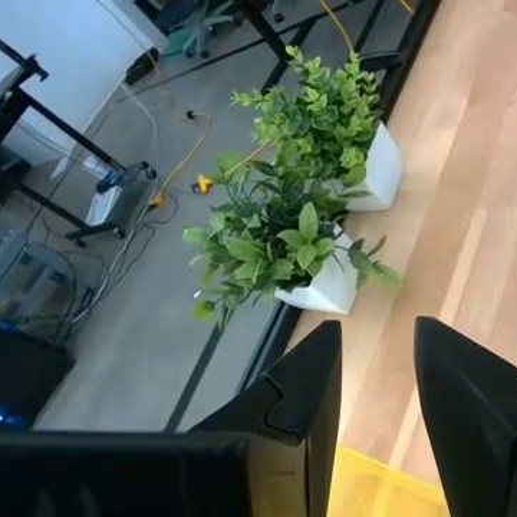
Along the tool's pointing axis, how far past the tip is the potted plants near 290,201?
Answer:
28 cm or so.
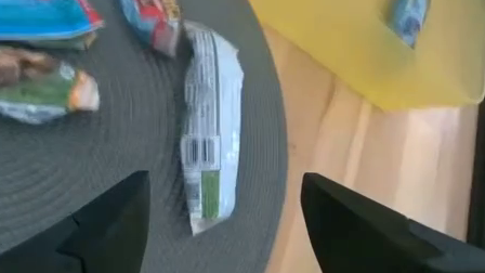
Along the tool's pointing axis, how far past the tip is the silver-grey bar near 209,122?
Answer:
9 cm or so.
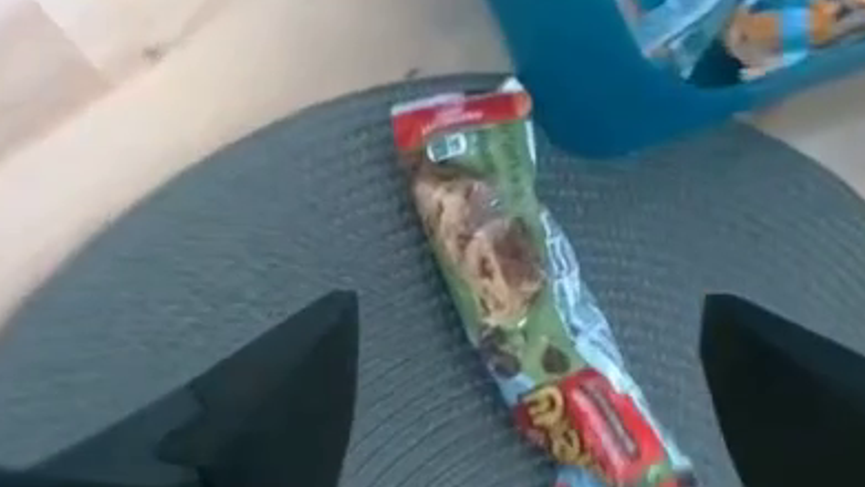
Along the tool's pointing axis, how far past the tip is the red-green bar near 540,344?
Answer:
7 cm or so.
